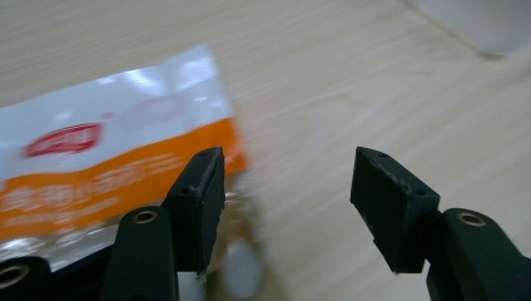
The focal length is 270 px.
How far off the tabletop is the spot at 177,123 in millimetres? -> 34
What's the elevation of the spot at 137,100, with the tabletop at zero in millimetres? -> 32
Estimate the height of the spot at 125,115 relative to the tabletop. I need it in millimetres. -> 31
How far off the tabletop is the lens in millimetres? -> 179
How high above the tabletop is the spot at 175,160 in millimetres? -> 34
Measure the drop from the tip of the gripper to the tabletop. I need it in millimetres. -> 77
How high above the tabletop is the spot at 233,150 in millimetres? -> 37
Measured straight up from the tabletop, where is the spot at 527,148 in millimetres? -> 0
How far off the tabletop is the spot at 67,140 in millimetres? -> 33
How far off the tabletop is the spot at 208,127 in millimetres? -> 36
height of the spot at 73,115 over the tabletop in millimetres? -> 33
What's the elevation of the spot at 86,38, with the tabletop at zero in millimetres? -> 0
